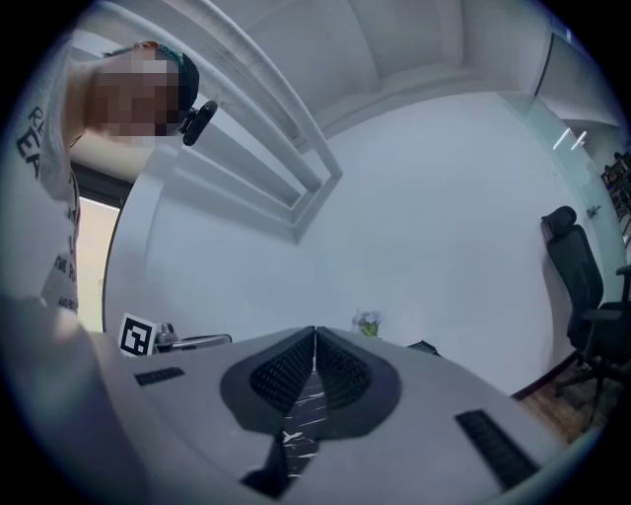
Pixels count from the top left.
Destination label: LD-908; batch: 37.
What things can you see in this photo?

A person, a table, a black office chair, small flowers, a black-and-white square marker, gripper jaws and white walls.

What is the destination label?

LD-908

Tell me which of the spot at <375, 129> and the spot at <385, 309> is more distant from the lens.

spot at <375, 129>

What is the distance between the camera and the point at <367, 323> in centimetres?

71.8

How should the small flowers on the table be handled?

Gently, from the base, without crushing the petals.

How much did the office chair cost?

I can't tell its price from the photo.

